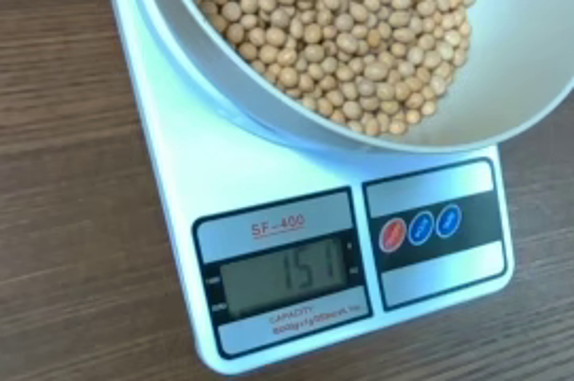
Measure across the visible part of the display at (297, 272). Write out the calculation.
Real size ≈ 4.9 cm
Opposite edges: (226, 292), (342, 260)
Apparent size = √((342 − 226)² + (292 − 260)²) = 120 px
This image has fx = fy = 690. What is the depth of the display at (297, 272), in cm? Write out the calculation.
Distance = focal length × real size / apparent size = 690 × 4.9 / 120 = 28.2 cm
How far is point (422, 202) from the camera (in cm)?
29.6
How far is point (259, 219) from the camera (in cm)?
26.5
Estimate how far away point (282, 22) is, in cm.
23.3
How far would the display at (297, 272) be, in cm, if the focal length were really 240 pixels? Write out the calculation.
Distance = focal length × real size / apparent size = 240 × 4.9 / 120 = 9.8 cm
